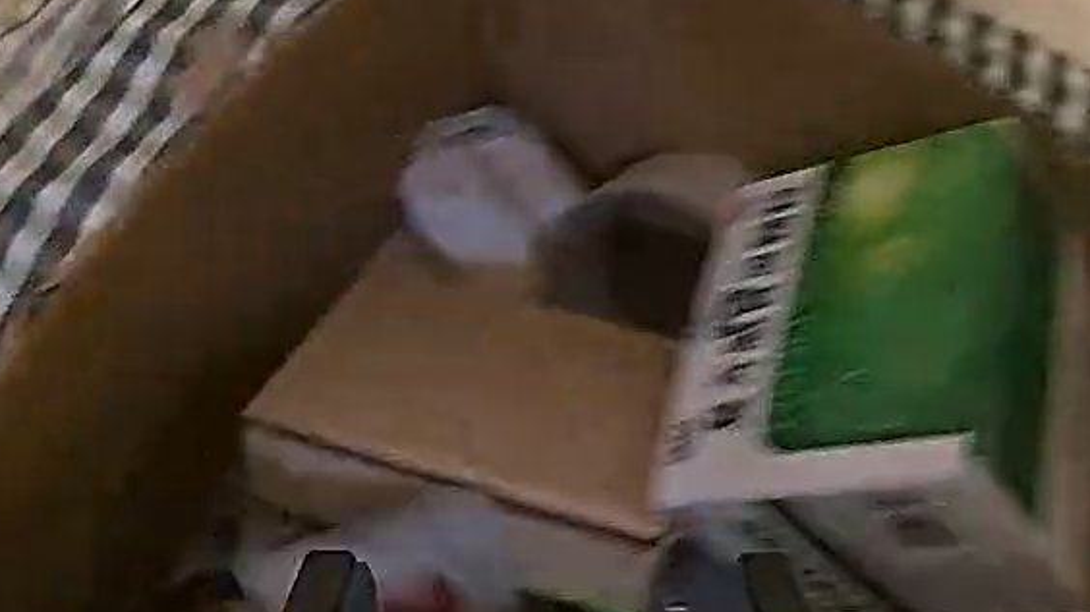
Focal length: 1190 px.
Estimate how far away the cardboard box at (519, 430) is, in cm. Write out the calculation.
Real size ≈ 9.1 cm
Endpoints: (290, 358), (649, 471)
Size in pixels = √((649 - 290)² + (471 - 358)²) = 376 px
Depth = focal length × real size / size in pixels = 1190 × 9.1 / 376 = 28.8 cm
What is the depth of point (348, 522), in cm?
27.8
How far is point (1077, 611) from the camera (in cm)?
24.5
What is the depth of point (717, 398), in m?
0.265
